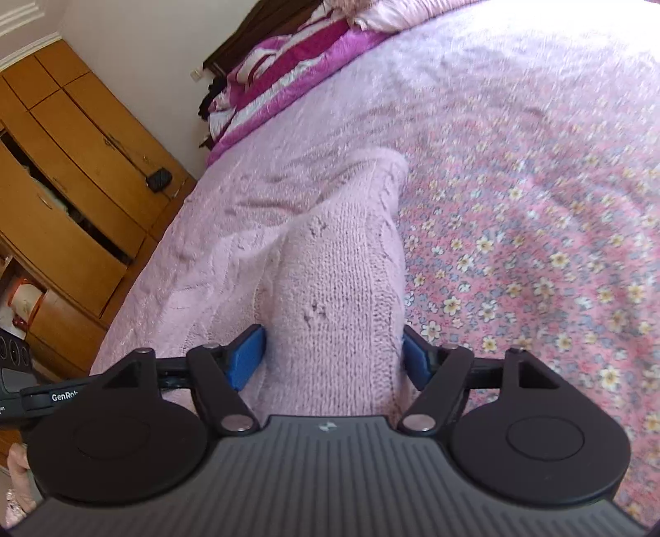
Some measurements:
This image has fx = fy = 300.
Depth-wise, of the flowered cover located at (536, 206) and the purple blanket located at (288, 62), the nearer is the flowered cover.
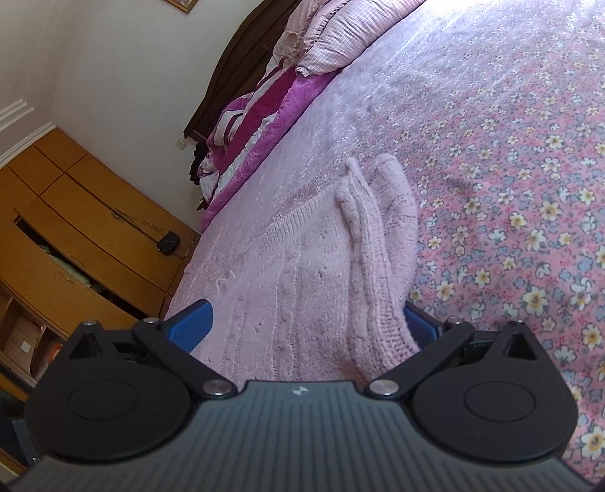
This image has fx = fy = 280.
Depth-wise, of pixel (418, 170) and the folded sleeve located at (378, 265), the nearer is the folded sleeve located at (378, 265).
